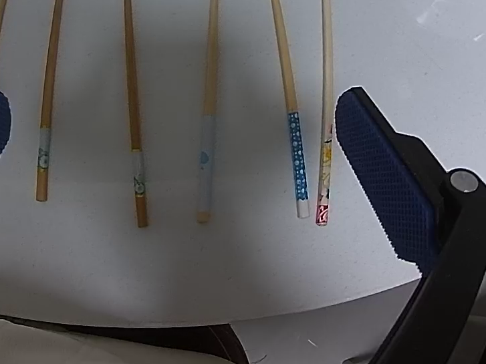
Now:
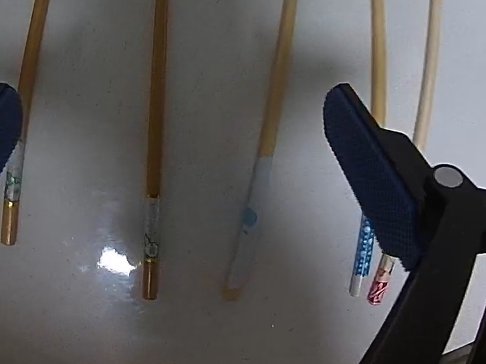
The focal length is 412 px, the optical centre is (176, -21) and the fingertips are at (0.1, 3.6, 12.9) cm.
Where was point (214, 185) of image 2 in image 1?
[178, 139]
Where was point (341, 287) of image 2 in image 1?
[290, 212]
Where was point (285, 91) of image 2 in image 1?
[218, 73]
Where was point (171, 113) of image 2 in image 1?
[144, 96]
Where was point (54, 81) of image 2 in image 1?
[66, 88]
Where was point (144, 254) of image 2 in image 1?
[134, 192]
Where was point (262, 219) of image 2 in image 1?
[214, 160]
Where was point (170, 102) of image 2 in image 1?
[142, 90]
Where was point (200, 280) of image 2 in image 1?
[178, 209]
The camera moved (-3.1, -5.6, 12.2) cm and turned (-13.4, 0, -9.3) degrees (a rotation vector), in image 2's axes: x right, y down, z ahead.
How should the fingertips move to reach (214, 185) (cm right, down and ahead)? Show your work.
Same point in image 1: (178, 139)
Lens distortion: large, but it has little effect on this depth
Without the rotation = (178, 139) rotated by (13.4, 0, 9.3) degrees = (161, 34)
Disparity in y = 34 − 185 = -151 px
Pixels from centre = 34 − (-21) = 55 px
Depth = (focal length × move down − pixels from centre × move ahead) / disparity = (412 × (-5.6) − 55 × 12.2) / (-151) = (-2307.2 − 671) / (-151) = -2978.2 / (-151) = 19.7 cm
Right of the camera ≈ 2.0 cm
Down from the camera ≈ 10.8 cm
Offset = (right, down, depth) − fingertips = (2.0, 10.8, 19.7) − (0.1, 3.6, 12.9) = (1.9, 7.2, 6.8) cm
Between the fingers? no
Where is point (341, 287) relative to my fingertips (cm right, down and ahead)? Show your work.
Same point in image 1: (290, 212)
Lens distortion: too large to triangulate
Depth ≈ 17.1 cm
Right of the camera ≈ 9.4 cm
Down from the camera ≈ 17.5 cm
Offset = (right, down, depth) − fingertips = (9.4, 17.5, 17.1) − (0.1, 3.6, 12.9) = (9.3, 13.9, 4.2) cm
Between the fingers? no
